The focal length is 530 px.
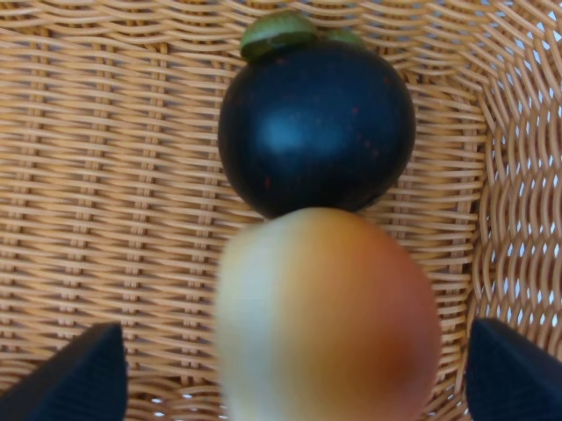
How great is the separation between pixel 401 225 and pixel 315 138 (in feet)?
0.263

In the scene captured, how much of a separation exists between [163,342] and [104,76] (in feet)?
0.355

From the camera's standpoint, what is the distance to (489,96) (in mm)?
214

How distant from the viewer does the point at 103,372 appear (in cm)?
10.6

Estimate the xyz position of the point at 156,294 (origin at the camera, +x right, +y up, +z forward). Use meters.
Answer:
(-0.049, -0.032, 0.212)

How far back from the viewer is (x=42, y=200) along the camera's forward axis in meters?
0.209

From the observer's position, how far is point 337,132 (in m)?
0.155

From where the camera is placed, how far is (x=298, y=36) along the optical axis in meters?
0.169

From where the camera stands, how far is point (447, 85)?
218 millimetres

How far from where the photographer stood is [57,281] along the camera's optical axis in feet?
0.691

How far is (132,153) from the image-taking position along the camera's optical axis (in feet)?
0.695

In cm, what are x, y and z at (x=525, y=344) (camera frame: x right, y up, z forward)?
(4.7, -2.5, 10.2)

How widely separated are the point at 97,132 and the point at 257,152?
8.3 centimetres

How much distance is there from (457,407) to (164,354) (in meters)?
0.121

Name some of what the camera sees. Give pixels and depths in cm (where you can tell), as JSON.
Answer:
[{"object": "mangosteen", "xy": [316, 132]}, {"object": "tan basket", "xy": [89, 175], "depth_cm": 21.0}]
